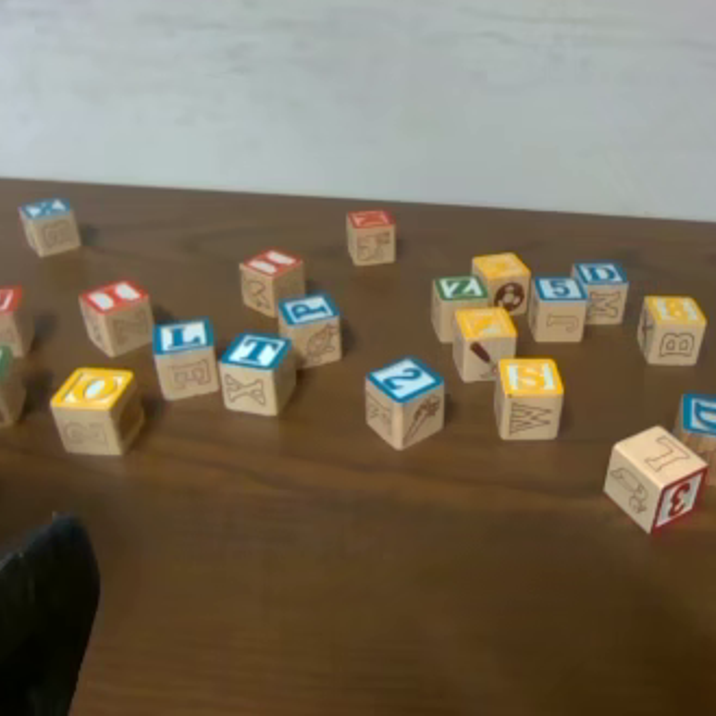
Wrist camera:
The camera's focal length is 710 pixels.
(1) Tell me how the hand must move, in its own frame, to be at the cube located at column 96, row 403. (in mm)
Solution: Measured from the fingertips in the end effector's frame, the cube located at column 96, row 403 lies 163 mm to the left, 99 mm down and 207 mm forward.
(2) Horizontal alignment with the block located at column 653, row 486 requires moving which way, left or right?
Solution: The answer is right.
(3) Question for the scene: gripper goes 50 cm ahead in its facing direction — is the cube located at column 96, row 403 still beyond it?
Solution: nope
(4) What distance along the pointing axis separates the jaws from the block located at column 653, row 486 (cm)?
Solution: Still 16.8 cm.
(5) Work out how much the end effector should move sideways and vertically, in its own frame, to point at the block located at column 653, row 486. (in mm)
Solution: It's 85 mm to the right and 113 mm down in the gripper's frame.
